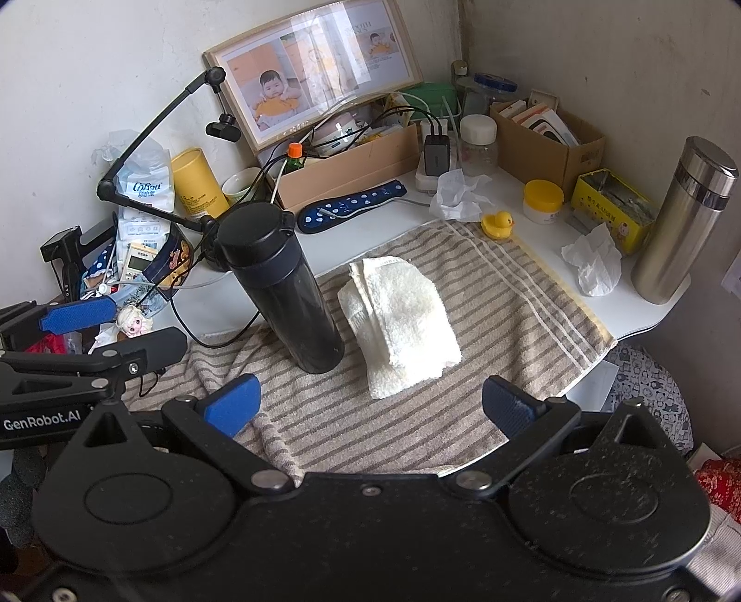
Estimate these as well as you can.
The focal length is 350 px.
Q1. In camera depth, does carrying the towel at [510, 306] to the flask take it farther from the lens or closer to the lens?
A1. Closer.

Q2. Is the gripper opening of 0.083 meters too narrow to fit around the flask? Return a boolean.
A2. False

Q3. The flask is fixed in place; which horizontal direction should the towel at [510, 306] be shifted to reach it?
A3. Left.

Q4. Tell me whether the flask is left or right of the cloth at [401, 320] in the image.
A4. Left.

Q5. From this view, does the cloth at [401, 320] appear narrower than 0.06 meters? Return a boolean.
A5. False

